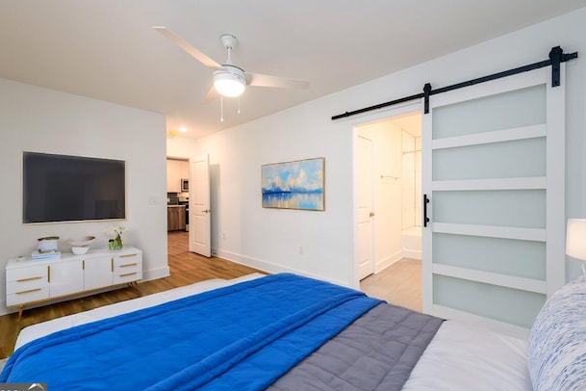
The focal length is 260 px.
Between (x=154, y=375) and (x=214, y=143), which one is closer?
(x=154, y=375)

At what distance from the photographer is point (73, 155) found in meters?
3.47

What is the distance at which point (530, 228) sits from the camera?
2.14 metres

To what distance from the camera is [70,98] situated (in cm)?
345

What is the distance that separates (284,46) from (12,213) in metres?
3.62

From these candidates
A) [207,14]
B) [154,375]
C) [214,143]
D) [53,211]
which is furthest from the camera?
[214,143]

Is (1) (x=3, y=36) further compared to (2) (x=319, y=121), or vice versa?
(2) (x=319, y=121)

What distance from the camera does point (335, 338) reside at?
127 centimetres

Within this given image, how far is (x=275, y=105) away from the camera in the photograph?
12.8ft

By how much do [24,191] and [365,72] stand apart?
13.8ft

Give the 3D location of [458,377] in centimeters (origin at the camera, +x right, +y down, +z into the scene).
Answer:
(59, 65, 93)

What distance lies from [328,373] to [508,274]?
7.00ft

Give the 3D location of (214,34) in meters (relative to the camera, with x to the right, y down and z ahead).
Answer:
(-0.66, -1.36, 2.22)

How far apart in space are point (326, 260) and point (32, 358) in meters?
2.98

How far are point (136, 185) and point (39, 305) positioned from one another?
1.82 meters

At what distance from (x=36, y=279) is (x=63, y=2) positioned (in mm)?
2776

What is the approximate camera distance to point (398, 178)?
525cm

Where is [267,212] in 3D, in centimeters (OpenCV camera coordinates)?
(-44, 29, 444)

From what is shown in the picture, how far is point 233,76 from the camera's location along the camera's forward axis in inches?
79.8

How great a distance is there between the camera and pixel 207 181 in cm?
531

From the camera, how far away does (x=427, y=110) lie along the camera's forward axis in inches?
104

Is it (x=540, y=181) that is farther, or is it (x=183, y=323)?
(x=540, y=181)

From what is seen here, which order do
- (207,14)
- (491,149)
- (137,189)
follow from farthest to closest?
(137,189) > (491,149) > (207,14)
